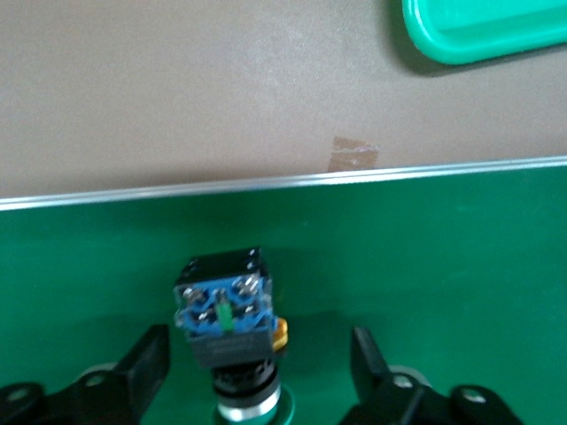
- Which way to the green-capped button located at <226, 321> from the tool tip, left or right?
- left
